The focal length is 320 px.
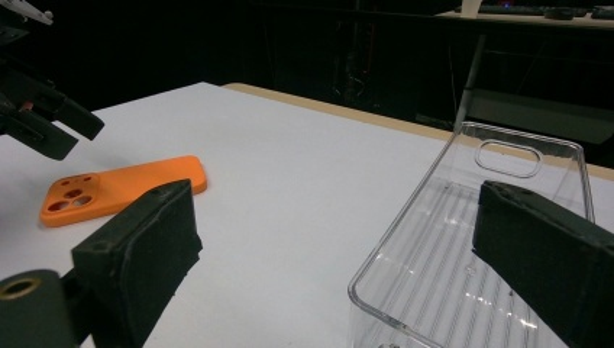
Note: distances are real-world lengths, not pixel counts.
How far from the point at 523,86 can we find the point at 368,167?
169.8 centimetres

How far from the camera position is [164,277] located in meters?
0.07

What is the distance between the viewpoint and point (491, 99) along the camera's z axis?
5.041 ft

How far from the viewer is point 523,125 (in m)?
1.51

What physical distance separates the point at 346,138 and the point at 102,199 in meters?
0.31

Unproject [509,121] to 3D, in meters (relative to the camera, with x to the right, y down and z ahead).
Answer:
(0.996, -0.256, 1.536)

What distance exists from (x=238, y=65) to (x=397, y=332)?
1.54 meters

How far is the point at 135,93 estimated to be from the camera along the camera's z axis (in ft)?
3.39

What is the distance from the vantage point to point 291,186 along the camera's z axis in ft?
1.16

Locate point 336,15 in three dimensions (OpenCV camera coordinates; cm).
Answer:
(11.4, -59.3, 117.7)

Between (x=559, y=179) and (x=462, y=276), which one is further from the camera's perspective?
(x=559, y=179)

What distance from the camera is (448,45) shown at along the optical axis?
1662mm

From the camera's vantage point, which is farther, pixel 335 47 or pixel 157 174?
pixel 335 47

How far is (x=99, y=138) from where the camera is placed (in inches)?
17.76

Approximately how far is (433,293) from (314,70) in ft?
5.31

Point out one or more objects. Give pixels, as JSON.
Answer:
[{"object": "clear tray", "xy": [448, 239]}]

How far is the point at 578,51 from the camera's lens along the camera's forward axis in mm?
1451

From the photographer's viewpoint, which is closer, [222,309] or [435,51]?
[222,309]
